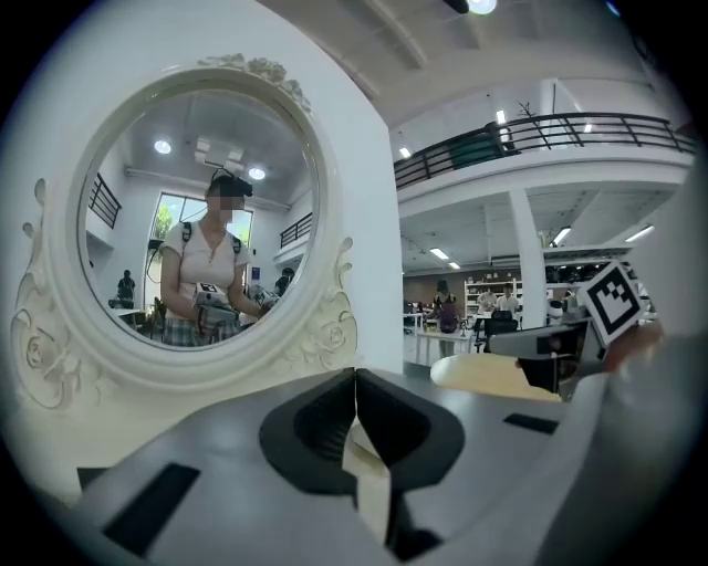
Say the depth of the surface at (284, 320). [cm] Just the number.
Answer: 26.0
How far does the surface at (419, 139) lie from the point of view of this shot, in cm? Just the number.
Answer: 301.7
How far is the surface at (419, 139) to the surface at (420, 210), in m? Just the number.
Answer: 2.389
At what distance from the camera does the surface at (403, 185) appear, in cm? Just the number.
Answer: 280.9
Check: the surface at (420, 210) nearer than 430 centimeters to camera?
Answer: Yes.
